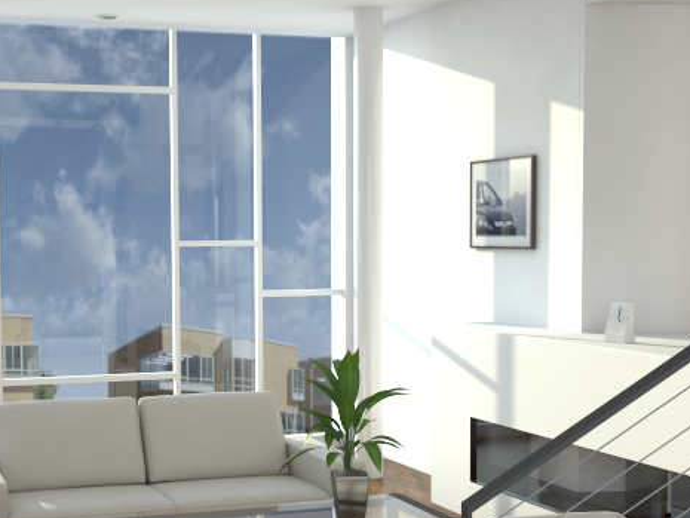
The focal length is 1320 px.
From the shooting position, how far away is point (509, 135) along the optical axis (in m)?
6.12

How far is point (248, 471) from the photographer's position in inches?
221

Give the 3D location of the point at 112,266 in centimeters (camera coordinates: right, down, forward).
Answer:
(-130, 4, 730)

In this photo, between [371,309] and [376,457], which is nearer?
[376,457]

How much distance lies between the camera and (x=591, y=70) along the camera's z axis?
5.57m

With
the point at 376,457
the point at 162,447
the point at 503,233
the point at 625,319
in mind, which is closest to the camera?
the point at 376,457

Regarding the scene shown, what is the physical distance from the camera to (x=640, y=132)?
559 cm

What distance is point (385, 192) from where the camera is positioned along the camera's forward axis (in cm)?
738

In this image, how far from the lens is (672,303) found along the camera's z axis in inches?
222

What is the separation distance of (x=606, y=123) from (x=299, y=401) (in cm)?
291

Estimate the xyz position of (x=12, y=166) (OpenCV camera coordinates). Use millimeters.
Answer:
(-1804, -500, 7077)

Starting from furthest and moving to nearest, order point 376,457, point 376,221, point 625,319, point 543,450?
point 376,221
point 625,319
point 376,457
point 543,450

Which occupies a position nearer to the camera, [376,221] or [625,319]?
[625,319]

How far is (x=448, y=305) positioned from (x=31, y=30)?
2.69 m

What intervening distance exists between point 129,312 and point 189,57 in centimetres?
148

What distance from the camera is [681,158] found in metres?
5.62

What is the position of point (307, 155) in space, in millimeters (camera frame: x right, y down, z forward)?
(-220, -605, 7743)

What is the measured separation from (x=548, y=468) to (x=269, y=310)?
275 centimetres

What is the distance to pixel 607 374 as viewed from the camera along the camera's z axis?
4862 mm

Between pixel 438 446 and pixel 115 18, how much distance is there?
2.80m

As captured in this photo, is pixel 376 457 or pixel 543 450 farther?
pixel 376 457

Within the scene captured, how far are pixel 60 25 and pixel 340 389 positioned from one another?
3545mm

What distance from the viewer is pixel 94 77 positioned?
285 inches
